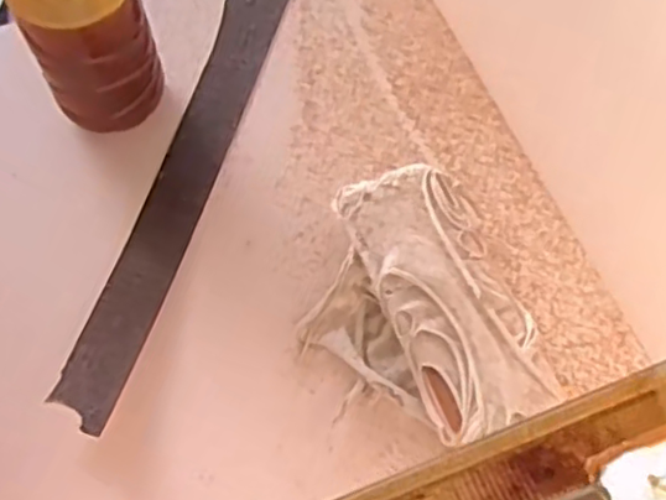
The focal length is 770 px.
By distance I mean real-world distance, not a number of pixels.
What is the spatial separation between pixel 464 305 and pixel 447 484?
0.907ft

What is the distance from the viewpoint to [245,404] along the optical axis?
51.1cm

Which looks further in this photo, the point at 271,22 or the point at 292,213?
the point at 271,22

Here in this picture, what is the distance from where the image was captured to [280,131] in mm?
604

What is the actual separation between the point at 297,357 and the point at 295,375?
0.49 inches

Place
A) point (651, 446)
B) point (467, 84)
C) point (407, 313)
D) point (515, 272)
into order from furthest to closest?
point (467, 84) > point (515, 272) > point (407, 313) > point (651, 446)

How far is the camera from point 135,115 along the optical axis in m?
0.61

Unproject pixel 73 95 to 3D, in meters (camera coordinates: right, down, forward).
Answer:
(-0.191, -0.114, 0.567)

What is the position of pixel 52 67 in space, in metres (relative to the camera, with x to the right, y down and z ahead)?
(-0.196, -0.128, 0.538)

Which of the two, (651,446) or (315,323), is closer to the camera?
(651,446)

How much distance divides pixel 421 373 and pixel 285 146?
214 mm

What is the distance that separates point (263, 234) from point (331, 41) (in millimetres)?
193

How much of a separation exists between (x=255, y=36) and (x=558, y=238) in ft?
0.99

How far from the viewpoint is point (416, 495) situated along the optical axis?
22.3 cm

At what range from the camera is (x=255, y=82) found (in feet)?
2.06

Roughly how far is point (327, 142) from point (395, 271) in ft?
0.47

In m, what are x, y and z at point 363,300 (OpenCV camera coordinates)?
(0.021, 0.034, 0.532)

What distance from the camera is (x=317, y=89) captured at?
0.62m

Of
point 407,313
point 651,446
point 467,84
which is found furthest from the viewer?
point 467,84

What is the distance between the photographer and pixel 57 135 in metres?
0.61

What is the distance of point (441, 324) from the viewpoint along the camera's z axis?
0.49 meters

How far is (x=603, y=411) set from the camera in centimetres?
23.4

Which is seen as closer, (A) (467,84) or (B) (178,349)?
(B) (178,349)
